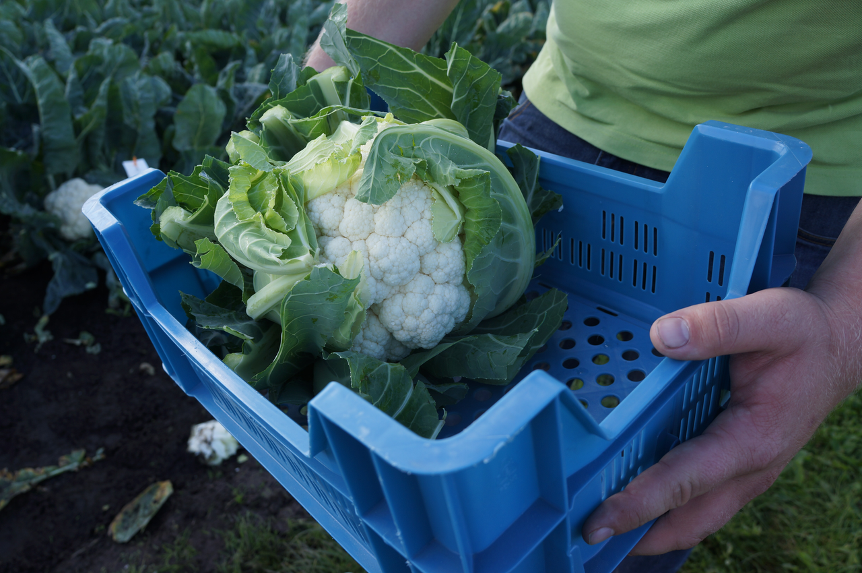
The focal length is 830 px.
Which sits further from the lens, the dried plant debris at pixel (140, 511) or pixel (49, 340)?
Pixel (49, 340).
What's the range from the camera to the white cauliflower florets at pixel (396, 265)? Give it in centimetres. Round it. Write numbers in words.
Seventy centimetres.
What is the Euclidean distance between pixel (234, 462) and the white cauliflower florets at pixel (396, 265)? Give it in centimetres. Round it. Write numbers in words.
Fifty-eight centimetres.
